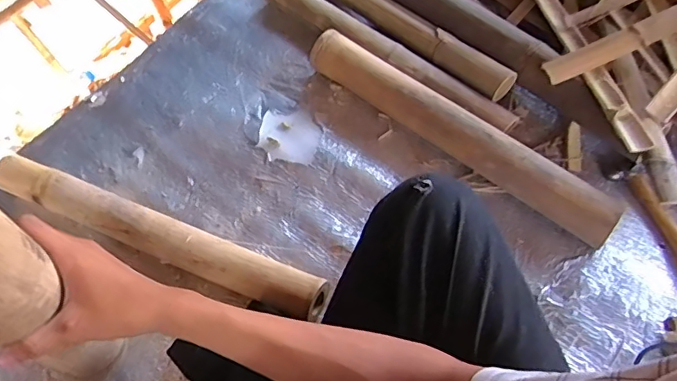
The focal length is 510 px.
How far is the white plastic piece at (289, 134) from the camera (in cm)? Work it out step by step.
Endpoints: (258, 134), (322, 134)
Physical size ≈ 10.1 cm
Size in the image = 322 - 258 = 64 px
Depth = focal length × physical size / size in the image = 510 × 10.1 / 64 = 80.5 cm
